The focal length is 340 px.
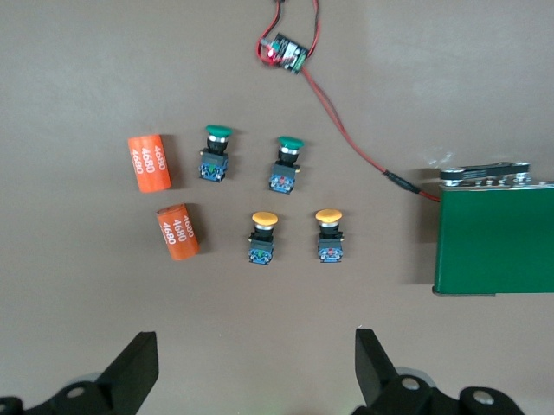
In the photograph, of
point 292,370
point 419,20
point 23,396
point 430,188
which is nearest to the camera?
point 419,20

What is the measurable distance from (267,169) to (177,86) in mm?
178

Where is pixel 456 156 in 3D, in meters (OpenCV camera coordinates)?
(0.256, -0.079, 0.483)

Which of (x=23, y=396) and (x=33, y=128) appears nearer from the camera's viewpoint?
(x=33, y=128)

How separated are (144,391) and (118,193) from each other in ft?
1.55

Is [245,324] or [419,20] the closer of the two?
[419,20]

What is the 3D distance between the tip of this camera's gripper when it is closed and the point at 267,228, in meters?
0.35

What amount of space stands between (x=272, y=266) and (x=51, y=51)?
464mm

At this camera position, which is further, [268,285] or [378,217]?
[268,285]

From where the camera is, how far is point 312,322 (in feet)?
1.92

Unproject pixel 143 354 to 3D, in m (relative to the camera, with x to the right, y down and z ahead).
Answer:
(-0.055, 0.058, 0.134)

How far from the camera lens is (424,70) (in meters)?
0.45

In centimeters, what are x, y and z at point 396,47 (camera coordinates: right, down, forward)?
(15.8, -22.2, 44.9)

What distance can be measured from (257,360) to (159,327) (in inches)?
7.46

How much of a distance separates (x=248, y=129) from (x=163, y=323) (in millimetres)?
385

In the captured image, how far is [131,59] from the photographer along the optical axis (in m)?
0.48

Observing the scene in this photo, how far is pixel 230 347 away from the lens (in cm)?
61.3

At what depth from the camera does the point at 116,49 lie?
47.9cm

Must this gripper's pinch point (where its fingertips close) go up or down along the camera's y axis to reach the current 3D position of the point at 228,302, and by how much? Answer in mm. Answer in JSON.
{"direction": "down", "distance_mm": 97}

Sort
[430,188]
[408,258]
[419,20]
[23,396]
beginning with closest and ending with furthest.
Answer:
[419,20]
[430,188]
[408,258]
[23,396]

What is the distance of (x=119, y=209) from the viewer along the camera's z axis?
0.55 metres

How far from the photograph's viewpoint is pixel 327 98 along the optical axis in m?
0.48

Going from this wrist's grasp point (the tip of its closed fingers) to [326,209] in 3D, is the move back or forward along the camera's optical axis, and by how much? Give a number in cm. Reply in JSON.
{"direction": "forward", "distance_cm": 35.5}

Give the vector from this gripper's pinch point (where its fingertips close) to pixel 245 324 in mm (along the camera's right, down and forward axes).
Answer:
(-51, 140, 432)

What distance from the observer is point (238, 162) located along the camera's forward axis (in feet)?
1.69

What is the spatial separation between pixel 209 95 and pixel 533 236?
482mm

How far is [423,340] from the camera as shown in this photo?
1.889 feet
